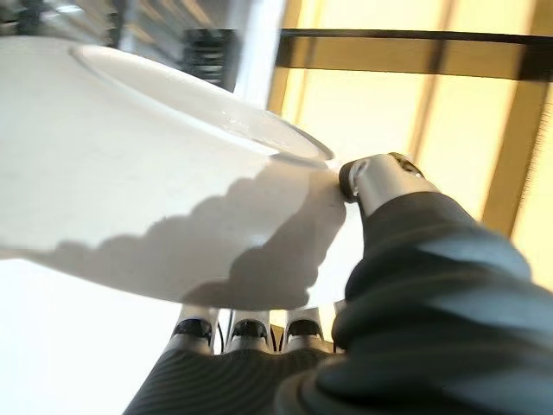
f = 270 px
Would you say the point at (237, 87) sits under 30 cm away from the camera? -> no
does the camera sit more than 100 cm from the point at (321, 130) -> no
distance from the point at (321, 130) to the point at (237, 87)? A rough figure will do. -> ~21 cm
